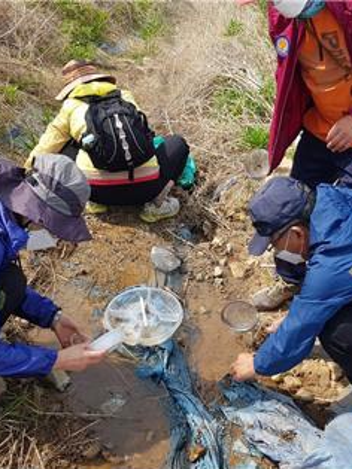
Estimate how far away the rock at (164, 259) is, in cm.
378.9
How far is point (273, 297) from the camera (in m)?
3.61
